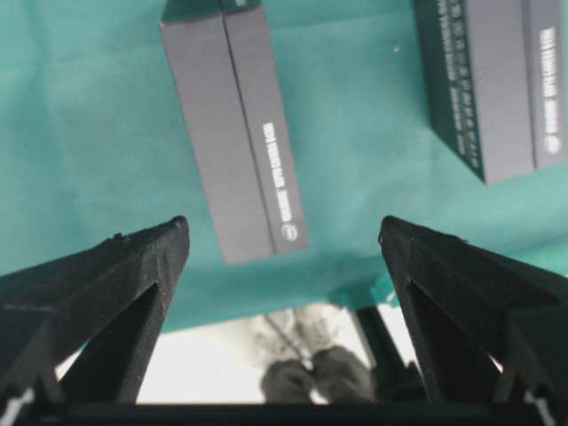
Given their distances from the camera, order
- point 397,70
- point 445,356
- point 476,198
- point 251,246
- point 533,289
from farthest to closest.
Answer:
point 476,198
point 397,70
point 251,246
point 445,356
point 533,289

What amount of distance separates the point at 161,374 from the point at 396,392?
3.784 feet

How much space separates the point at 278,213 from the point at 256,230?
0.053 ft

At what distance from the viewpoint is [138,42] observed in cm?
35.3

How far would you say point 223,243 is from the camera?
0.33 m

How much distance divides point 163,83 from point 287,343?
1.13 metres

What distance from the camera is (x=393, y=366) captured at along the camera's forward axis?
0.39m

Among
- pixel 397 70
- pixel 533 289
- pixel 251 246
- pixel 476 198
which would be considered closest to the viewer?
pixel 533 289

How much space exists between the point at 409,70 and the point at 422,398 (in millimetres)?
218

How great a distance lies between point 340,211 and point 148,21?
19.3 cm

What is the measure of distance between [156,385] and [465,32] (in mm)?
1313

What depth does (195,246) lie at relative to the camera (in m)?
0.43

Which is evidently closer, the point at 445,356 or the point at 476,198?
the point at 445,356

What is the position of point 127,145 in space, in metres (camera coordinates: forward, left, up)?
(0.384, 0.100, 0.043)

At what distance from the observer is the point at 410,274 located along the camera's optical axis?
137 mm

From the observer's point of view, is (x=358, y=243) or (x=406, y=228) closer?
(x=406, y=228)

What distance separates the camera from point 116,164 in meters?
0.39

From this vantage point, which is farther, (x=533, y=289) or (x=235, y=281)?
(x=235, y=281)

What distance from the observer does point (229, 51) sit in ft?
0.91

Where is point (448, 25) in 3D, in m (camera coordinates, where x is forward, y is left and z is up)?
(0.322, -0.099, 0.105)

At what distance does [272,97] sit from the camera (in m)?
0.29

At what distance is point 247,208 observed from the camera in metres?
0.32

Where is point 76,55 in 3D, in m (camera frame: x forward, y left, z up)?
(0.352, 0.124, 0.096)
